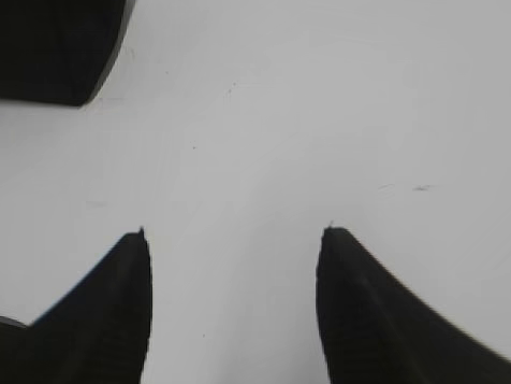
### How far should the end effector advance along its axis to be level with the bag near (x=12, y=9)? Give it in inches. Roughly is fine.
11 in

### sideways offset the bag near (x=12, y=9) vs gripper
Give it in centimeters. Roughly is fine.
15 cm left

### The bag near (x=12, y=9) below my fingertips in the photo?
no

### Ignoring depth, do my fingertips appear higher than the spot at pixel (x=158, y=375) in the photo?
yes

